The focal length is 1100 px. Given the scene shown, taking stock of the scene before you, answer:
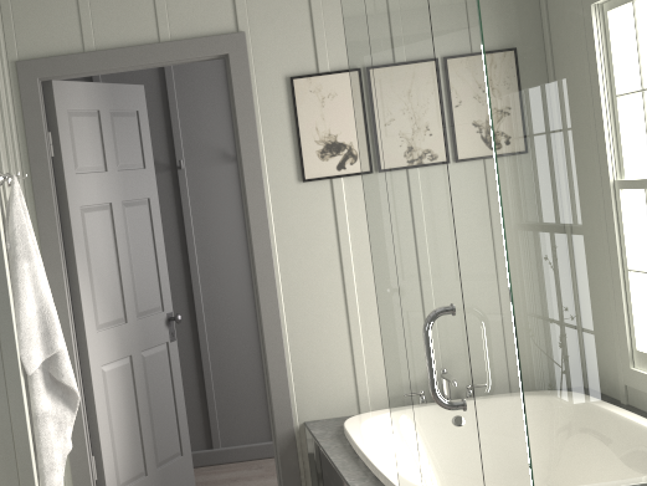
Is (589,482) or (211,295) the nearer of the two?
(589,482)

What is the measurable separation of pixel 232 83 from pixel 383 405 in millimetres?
1566

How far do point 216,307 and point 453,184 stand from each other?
13.0 feet

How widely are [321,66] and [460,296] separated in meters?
2.66

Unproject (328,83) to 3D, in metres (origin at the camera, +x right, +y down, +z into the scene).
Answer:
(0.02, -0.69, 4.85)

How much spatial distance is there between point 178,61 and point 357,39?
1.91m

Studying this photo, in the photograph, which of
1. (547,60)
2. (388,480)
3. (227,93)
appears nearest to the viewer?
(547,60)

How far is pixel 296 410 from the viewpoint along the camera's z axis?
4888 millimetres

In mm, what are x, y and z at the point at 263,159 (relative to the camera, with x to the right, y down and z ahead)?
(-261, -364, 4823)

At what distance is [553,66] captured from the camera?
202 centimetres

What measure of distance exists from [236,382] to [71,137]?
1.95m

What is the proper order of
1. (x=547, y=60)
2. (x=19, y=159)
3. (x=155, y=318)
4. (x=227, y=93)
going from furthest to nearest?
(x=227, y=93), (x=155, y=318), (x=19, y=159), (x=547, y=60)

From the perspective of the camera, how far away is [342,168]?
16.0 ft

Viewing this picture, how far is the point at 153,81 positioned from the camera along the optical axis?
6030mm

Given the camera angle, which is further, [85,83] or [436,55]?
[85,83]

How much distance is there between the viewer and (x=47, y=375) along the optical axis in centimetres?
390

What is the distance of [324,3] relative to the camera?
485 centimetres

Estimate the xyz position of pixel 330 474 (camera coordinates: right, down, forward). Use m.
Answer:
(0.02, 0.89, 4.26)

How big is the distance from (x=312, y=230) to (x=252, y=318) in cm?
142

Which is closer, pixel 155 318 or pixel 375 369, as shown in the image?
pixel 375 369

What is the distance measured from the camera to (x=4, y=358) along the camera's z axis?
145 inches

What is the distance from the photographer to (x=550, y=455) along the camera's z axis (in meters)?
2.05

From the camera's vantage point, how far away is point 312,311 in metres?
4.89
